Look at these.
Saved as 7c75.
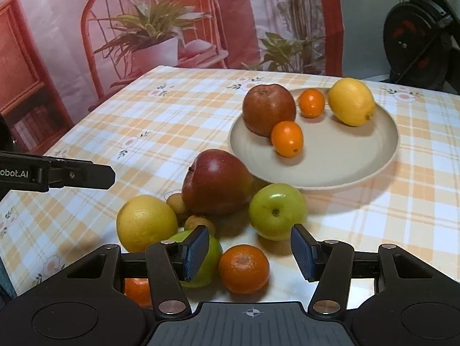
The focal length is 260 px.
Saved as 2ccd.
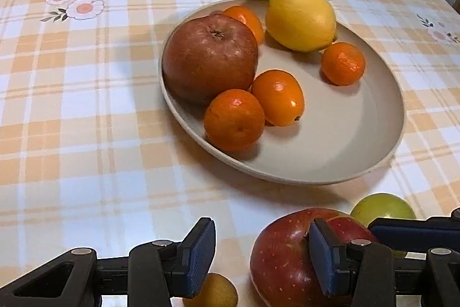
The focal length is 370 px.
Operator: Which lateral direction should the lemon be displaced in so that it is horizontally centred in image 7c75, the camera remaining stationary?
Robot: left
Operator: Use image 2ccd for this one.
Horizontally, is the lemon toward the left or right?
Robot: right
